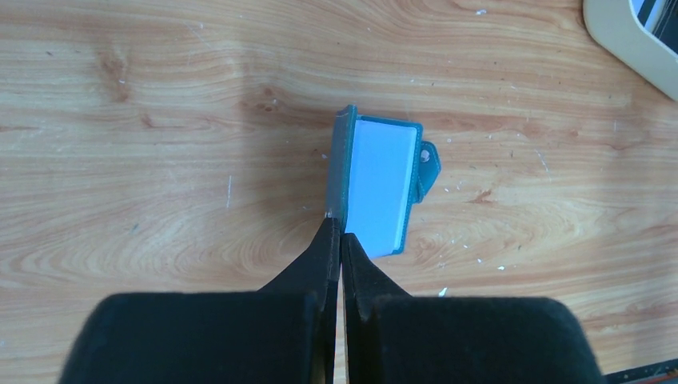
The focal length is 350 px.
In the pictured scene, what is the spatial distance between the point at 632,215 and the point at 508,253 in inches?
6.18

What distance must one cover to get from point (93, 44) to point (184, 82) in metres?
0.05

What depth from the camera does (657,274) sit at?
377 millimetres

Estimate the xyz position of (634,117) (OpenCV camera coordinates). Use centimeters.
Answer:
(28.3, -7.7, 33.4)

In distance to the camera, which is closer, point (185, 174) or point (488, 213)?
point (185, 174)

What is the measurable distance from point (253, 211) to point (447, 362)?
225 mm

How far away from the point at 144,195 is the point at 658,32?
45.4 cm

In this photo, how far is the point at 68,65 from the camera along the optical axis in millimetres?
200

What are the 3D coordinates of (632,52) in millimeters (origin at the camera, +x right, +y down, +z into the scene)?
(245, -122, 290)

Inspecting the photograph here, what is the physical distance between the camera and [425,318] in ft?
0.11

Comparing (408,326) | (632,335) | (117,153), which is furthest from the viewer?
(632,335)

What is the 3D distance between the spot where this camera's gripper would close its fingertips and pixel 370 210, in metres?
0.06

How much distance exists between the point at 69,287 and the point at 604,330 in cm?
48.7

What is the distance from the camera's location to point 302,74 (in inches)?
9.41

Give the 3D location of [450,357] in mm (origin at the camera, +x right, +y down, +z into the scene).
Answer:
(10, 15, 31)

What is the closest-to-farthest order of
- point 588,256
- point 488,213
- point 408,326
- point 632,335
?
1. point 408,326
2. point 488,213
3. point 588,256
4. point 632,335

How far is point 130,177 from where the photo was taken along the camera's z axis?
21.8 centimetres

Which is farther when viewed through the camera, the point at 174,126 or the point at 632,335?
the point at 632,335

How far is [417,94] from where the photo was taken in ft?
0.87

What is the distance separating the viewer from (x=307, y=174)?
9.86 inches

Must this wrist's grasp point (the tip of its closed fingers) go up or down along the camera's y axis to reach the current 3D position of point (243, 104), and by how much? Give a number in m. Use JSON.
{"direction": "up", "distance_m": 0.080}

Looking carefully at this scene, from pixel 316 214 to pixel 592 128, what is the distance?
0.27 meters

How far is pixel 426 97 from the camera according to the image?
0.879 feet

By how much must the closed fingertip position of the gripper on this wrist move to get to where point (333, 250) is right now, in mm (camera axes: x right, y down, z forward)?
(-3, 0, -34)

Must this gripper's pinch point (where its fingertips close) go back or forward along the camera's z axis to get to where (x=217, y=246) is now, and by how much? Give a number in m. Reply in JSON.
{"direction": "forward", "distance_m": 0.091}

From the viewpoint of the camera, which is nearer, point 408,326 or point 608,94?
point 408,326

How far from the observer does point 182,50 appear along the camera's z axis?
0.22 m
